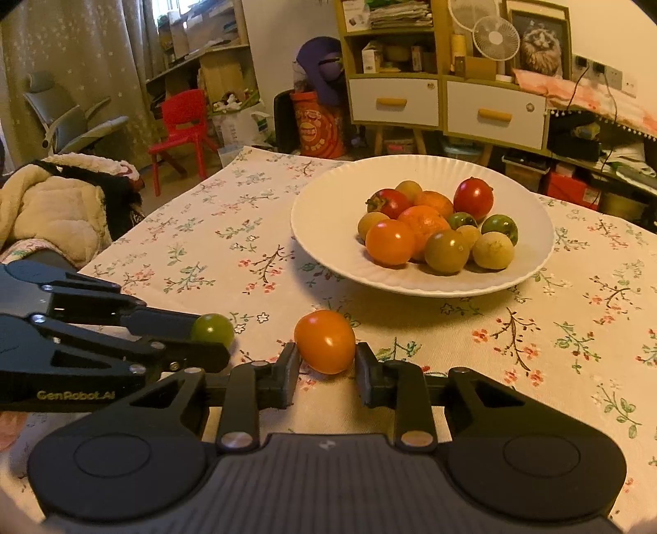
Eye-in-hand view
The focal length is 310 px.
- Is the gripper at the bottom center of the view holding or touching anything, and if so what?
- An orange tomato between its fingertips
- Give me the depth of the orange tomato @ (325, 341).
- approximately 13.7 cm
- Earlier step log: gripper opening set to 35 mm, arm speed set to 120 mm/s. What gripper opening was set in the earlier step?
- 35 mm
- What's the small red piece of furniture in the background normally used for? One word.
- Sitting
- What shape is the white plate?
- Round with a scalloped rim
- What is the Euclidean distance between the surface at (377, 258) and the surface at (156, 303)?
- approximately 19.4 cm
